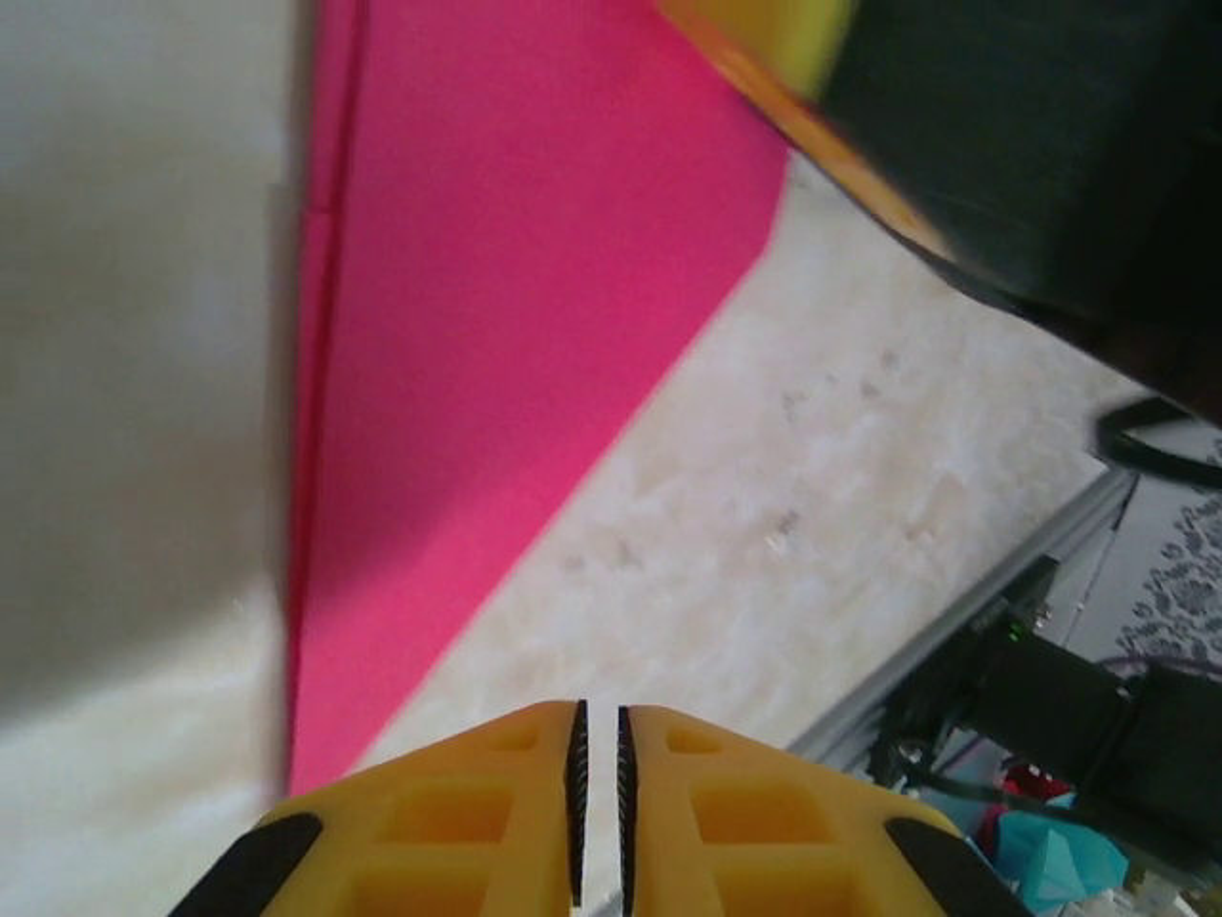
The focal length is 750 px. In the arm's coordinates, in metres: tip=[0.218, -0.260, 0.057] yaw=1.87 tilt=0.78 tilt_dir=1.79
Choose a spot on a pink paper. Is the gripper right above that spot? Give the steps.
Pink paper: pixel (545, 190)
Going straight down, the gripper lands at: (421, 588)
Gap right in the image ≈ 0.027 m
Gap up in the image ≈ 0.057 m
Image right, in the arm's axes = (cos(yaw), sin(yaw)) = (cos(1.87), sin(1.87)) = (-0.295, 0.956)
Image up, in the arm's axes = (-sin(yaw), cos(yaw)) = (-0.956, -0.295)
Move = gap right * image right + gap up * image up = 0.027 * (-0.295, 0.956) + 0.057 * (-0.956, -0.295) = (-0.062, 0.009) m
Goal = tip + move = (0.218, -0.260) + (-0.062, 0.009) = (0.156, -0.251) m
Length of the move = sqrt((-0.062)^2 + 0.009^2) = 0.063 m
Lined up (within 0.02 m)? 0.063 >= 0.02, so no
